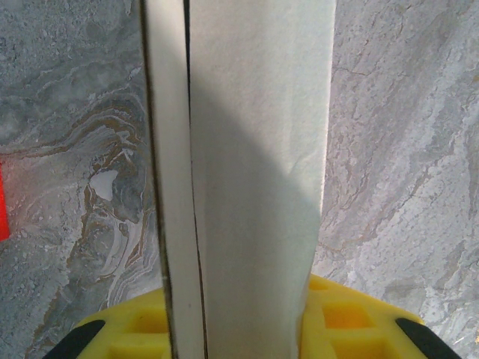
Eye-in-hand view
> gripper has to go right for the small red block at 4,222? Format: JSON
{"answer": false}
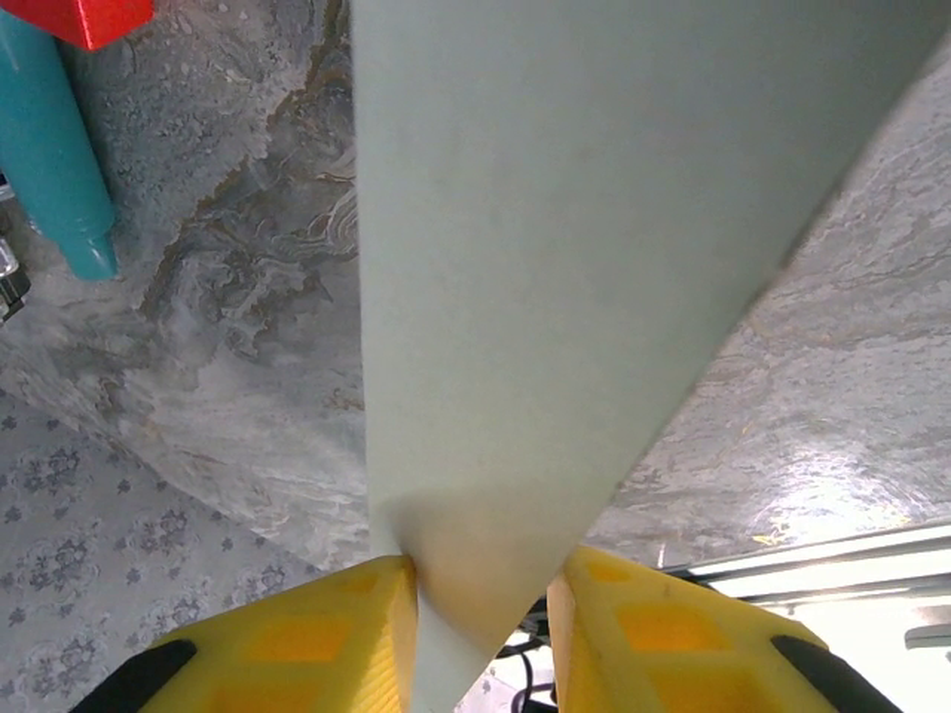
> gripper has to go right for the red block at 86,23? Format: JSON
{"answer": false}
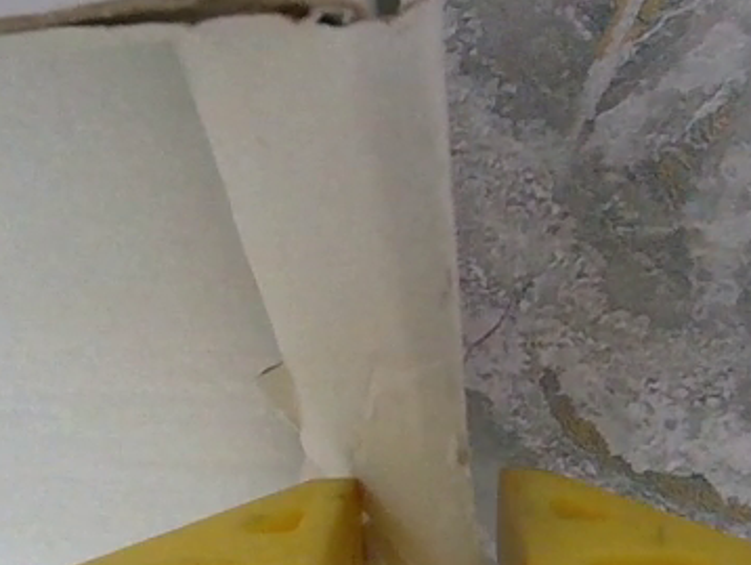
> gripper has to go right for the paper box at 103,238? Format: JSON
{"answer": false}
